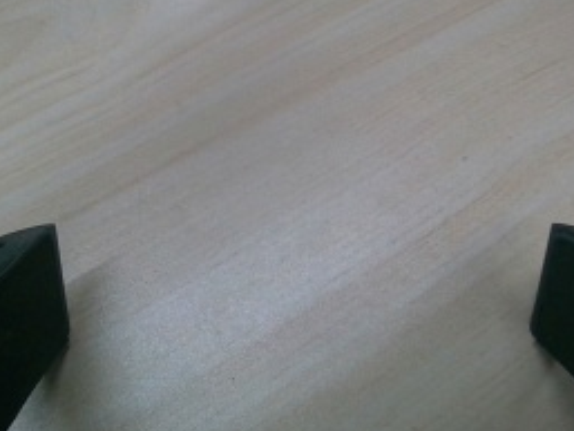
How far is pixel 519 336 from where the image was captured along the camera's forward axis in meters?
0.104

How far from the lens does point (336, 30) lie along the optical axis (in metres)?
0.138

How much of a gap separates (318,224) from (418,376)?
0.038 meters

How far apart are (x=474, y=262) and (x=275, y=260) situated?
4.4cm

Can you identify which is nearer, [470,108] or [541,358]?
[541,358]

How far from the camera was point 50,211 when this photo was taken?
0.109 m

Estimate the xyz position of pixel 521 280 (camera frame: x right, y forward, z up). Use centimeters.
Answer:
(5.1, 11.0, -1.4)

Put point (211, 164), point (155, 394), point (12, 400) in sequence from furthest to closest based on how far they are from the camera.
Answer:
1. point (211, 164)
2. point (155, 394)
3. point (12, 400)

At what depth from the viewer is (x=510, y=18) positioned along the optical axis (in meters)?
0.143

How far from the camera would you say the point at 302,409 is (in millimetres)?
95

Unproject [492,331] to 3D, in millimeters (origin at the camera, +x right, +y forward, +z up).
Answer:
(42, 104, -24)

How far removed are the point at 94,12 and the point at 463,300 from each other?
0.125 m

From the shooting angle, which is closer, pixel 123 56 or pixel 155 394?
pixel 155 394

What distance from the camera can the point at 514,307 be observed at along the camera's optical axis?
107 mm

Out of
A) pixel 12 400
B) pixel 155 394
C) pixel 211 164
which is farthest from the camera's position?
pixel 211 164

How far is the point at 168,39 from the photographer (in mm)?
133

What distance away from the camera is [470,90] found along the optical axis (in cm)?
13.1

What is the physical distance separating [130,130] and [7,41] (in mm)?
49

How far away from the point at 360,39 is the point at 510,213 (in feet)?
0.202

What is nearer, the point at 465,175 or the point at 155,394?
the point at 155,394

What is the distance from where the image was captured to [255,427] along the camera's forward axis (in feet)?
0.305

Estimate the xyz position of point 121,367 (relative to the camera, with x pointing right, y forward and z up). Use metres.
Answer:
(-0.034, 0.096, -0.031)

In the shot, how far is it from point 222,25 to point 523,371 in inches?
4.47
